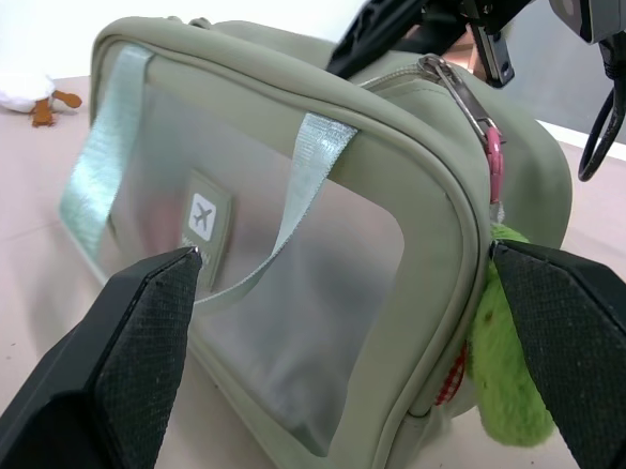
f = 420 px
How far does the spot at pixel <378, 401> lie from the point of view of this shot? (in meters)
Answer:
0.127 m
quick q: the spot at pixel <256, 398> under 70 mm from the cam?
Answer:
no
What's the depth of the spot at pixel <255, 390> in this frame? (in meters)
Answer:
0.178 m
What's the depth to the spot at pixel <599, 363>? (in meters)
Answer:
0.065 m
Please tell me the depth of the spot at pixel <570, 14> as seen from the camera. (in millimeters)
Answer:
182 mm
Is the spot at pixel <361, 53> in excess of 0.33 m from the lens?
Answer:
no
